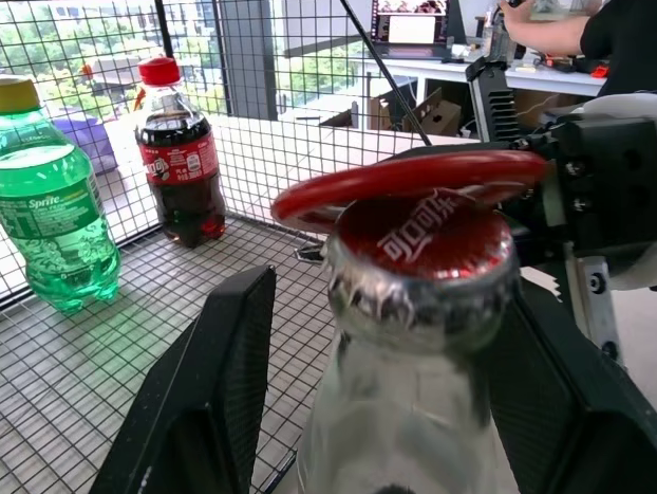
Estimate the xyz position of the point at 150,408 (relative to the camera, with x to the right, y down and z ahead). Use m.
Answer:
(-0.026, 0.024, 0.061)

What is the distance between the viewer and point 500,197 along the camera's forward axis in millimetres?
76

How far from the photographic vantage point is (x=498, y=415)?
82 mm

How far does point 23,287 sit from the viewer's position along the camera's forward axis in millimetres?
323

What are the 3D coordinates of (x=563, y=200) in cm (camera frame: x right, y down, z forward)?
(6.9, -1.4, 12.0)

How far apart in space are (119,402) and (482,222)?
244mm

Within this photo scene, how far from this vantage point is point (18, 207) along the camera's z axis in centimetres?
25.1

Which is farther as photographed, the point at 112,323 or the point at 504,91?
the point at 112,323

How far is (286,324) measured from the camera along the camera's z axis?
0.293 metres

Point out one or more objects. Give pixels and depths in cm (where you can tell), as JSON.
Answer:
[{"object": "capped glass bottle", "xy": [417, 344]}, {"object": "red bottle opener", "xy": [411, 183], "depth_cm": 5.9}]

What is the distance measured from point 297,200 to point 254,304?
2.7 cm

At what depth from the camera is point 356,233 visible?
70 mm

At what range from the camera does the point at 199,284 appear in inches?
13.25

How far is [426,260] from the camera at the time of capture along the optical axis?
2.68 inches

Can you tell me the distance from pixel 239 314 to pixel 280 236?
0.322 metres

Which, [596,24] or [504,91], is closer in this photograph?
[504,91]

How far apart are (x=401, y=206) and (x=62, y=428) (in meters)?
0.247

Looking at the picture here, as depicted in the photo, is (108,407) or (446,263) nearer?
(446,263)
